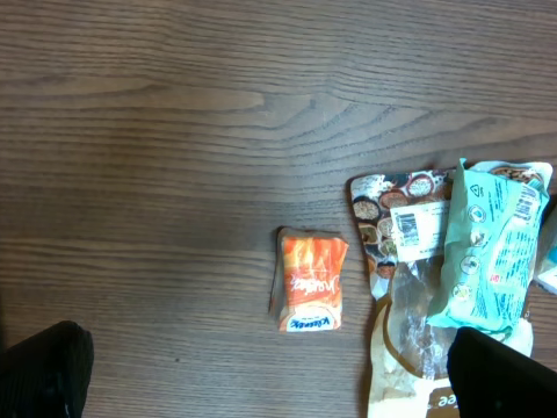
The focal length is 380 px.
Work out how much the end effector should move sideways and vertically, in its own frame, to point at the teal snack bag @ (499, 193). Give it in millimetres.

Right by 163 mm, down by 33 mm.

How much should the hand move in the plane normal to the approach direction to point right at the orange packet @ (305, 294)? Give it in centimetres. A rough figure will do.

Right by 3 cm, down by 10 cm.

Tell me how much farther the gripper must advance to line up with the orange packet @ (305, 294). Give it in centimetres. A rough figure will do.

15 cm.

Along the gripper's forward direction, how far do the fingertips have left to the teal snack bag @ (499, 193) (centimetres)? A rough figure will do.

17 cm.

